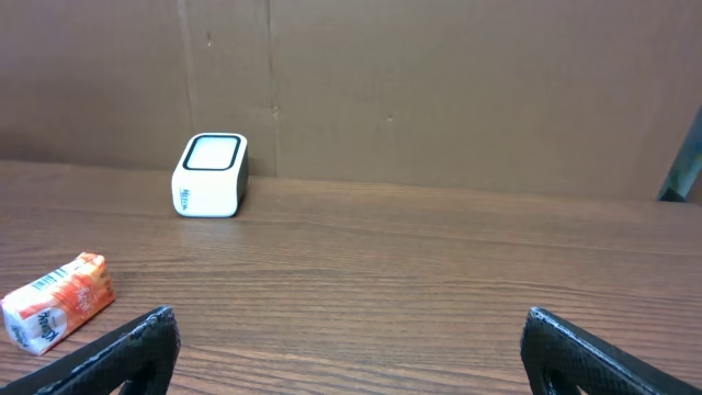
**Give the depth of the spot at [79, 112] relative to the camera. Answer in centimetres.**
Around 63.7cm.

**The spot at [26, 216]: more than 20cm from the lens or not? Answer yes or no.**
yes

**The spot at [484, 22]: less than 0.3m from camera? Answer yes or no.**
no

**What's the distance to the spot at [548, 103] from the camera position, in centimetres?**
It's 56.2cm away.

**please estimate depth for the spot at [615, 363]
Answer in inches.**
Roughly 2.5in from the viewpoint.

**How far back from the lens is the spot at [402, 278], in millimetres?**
About 401mm from the camera.

